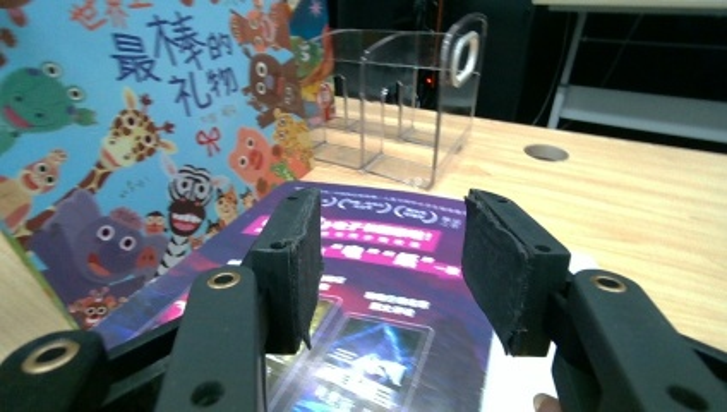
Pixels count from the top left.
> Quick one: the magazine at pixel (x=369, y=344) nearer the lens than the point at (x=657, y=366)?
No
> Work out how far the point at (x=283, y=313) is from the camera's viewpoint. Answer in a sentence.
Its depth is about 7.5cm.
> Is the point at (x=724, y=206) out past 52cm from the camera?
No
